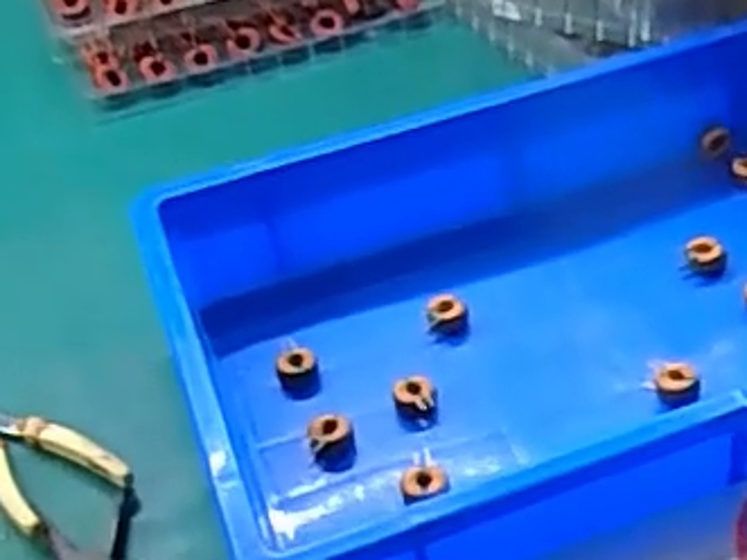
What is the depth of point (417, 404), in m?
0.644
